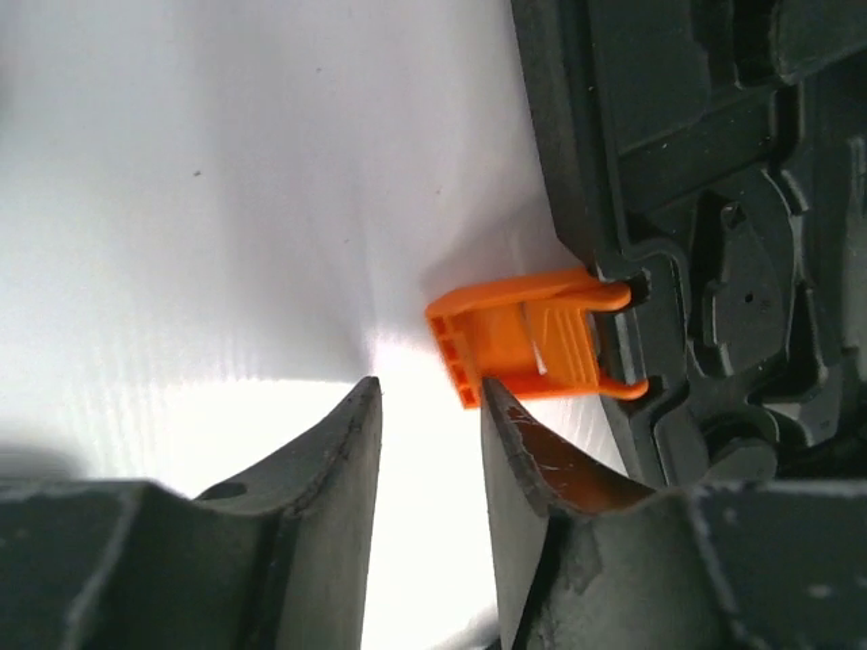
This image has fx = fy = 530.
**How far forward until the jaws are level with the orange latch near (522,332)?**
13 millimeters

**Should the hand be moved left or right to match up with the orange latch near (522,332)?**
Right

